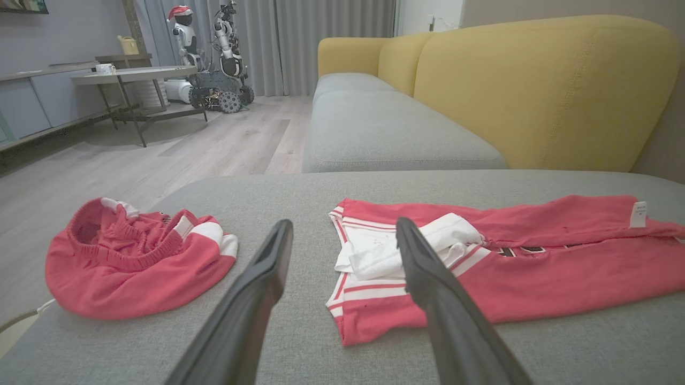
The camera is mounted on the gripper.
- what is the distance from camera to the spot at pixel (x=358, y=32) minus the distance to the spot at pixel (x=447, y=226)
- roughly 298.4 centimetres
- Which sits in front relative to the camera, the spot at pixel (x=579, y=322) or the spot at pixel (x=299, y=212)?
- the spot at pixel (x=579, y=322)
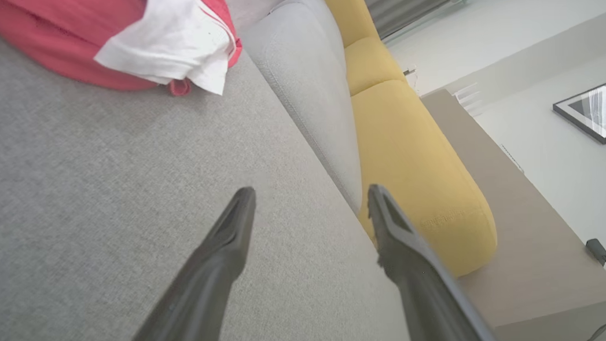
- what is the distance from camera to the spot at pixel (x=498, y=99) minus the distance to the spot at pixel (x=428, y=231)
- roughly 111.2 centimetres
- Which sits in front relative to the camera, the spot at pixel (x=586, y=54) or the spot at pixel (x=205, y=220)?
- the spot at pixel (x=205, y=220)
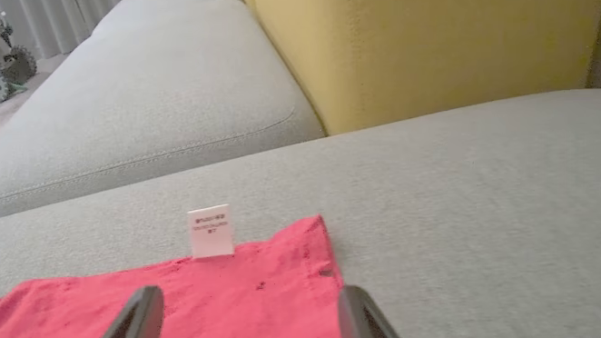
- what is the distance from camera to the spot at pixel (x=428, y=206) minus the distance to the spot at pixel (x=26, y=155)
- roughly -31.0 centimetres
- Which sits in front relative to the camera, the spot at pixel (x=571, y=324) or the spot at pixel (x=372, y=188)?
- the spot at pixel (x=571, y=324)
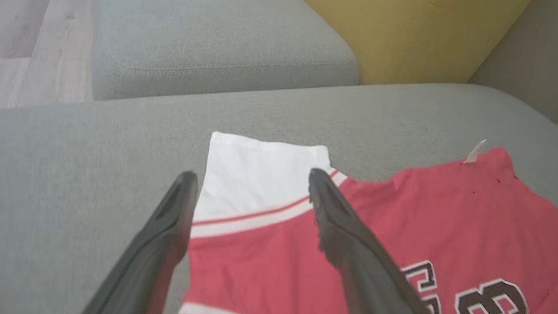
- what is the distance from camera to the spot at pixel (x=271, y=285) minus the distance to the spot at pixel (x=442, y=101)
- roughly -30.0 centimetres
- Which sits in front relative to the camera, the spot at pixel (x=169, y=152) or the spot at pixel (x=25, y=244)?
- the spot at pixel (x=25, y=244)
